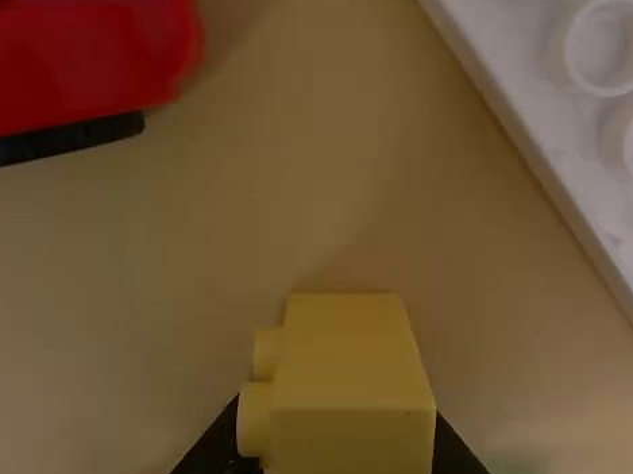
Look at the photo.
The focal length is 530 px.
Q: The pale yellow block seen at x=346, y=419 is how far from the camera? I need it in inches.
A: 2.4 inches
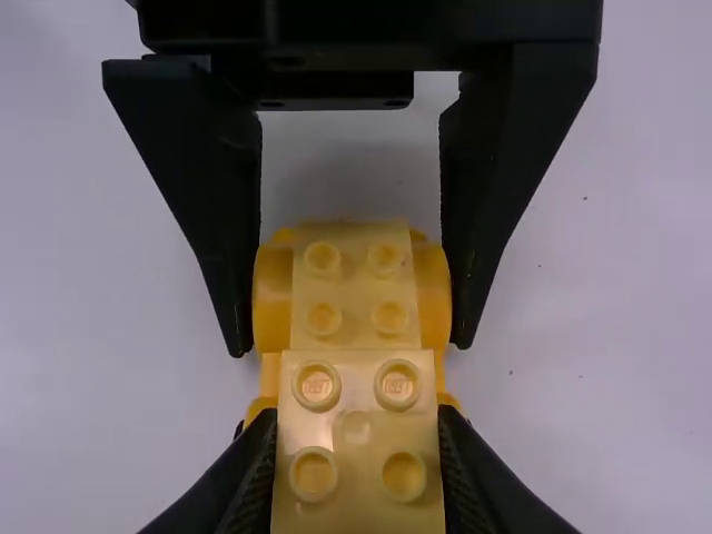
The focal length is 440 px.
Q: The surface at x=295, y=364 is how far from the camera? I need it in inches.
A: 3.7 inches
